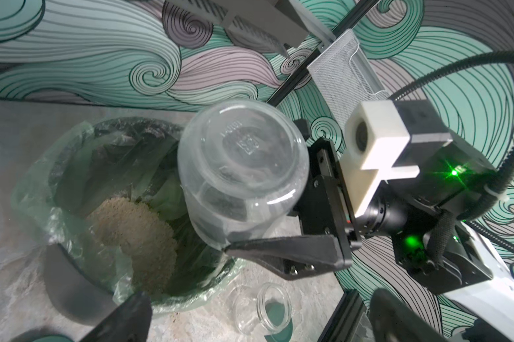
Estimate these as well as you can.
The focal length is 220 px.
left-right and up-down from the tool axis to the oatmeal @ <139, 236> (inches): left: 8.0; down: 6.8
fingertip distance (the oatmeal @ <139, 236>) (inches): 13.8
